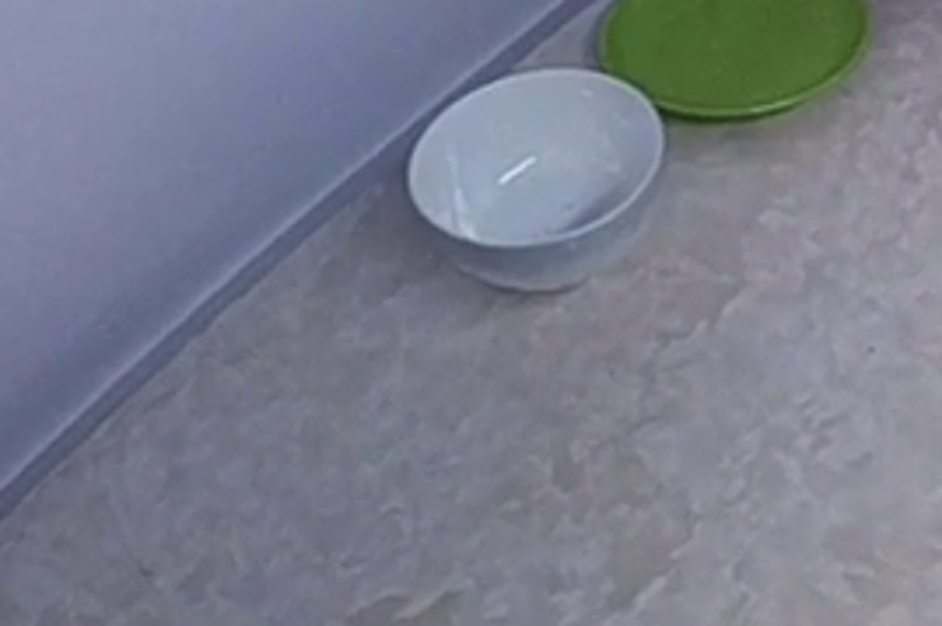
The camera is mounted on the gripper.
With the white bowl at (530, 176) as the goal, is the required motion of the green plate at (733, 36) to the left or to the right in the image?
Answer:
Left
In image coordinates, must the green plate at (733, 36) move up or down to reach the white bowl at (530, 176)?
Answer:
Down
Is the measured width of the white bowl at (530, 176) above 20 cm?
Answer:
No
